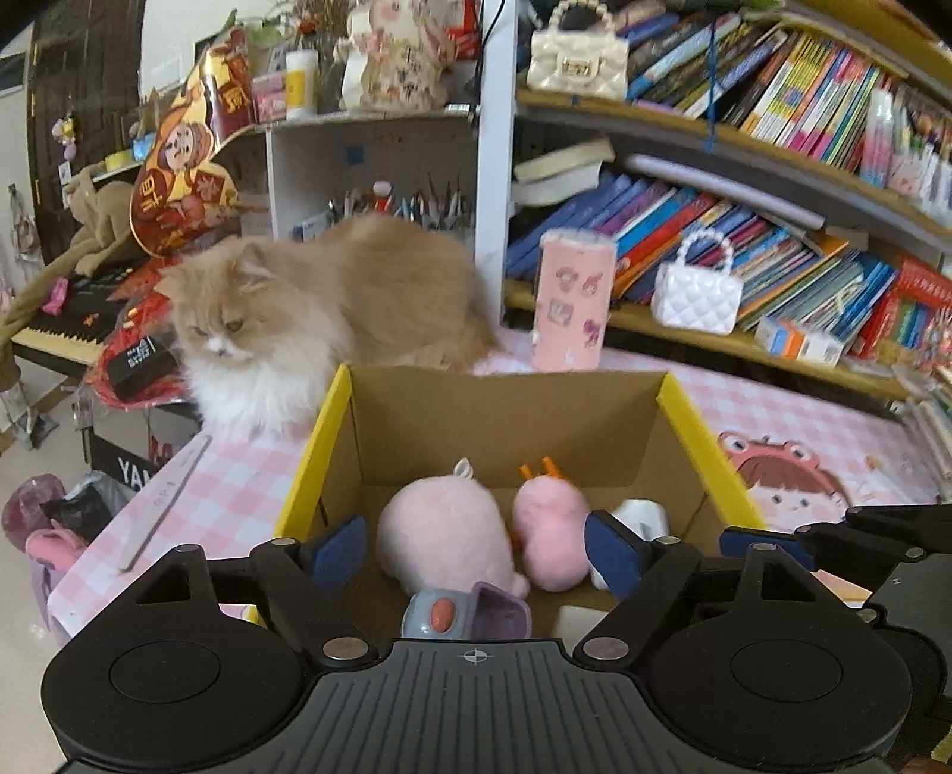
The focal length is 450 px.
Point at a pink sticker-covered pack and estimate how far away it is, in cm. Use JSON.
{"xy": [575, 298], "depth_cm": 45.8}
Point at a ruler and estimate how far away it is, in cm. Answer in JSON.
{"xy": [167, 501], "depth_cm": 32.3}
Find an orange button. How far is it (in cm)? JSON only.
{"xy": [438, 614], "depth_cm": 18.3}
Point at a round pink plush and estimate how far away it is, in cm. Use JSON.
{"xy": [444, 536], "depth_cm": 24.0}
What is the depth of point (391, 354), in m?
0.473
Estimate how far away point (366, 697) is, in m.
0.049
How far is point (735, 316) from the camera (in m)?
0.545
